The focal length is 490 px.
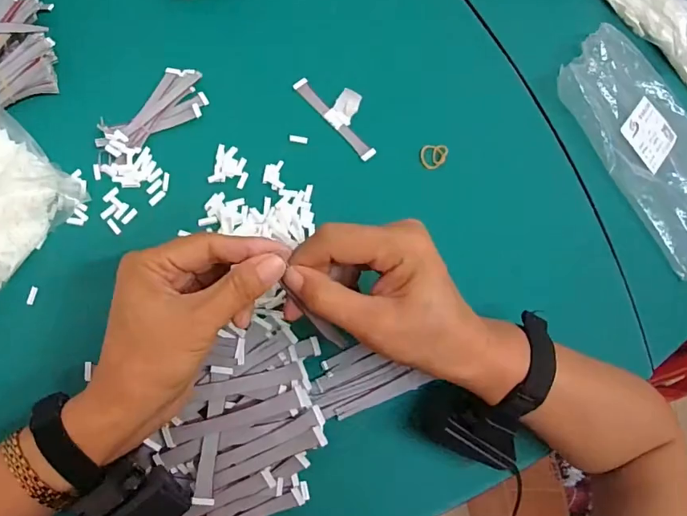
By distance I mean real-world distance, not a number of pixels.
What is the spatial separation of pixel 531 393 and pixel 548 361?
0.073 feet

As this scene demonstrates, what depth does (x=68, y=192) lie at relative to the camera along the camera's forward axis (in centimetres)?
33.1

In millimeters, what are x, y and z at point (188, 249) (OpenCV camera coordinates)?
(-82, -4, 251)

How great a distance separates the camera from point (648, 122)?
46.0 centimetres

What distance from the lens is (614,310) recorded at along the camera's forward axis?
0.390 metres

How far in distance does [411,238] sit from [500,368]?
3.78 inches

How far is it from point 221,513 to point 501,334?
0.204 metres

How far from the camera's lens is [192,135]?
366 mm

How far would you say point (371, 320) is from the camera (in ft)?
0.827

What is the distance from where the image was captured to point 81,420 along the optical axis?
213mm

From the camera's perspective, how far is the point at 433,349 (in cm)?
25.9

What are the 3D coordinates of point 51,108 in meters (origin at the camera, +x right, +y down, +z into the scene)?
(-0.241, -0.125, 0.348)

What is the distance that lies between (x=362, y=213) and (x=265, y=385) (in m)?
0.152

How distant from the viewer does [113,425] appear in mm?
215

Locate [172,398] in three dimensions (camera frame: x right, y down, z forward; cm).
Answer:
(-8.2, 7.2, 23.0)

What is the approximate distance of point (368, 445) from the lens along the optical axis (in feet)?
1.051
